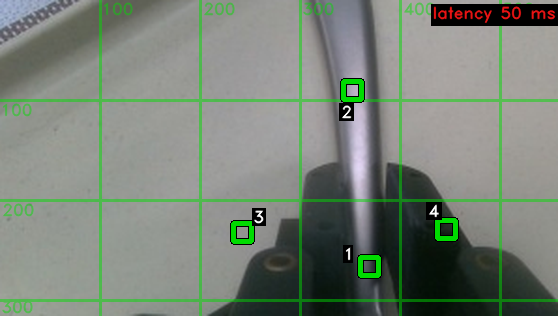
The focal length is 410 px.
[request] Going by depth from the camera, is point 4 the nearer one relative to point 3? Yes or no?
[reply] Yes.
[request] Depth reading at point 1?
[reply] That's 0.088 meters.
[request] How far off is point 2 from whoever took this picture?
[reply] Approximately 0.104 meters.
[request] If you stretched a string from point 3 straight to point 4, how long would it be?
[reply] Around 0.059 meters, point to point.
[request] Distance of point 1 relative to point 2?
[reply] They're about 0.045 meters apart.
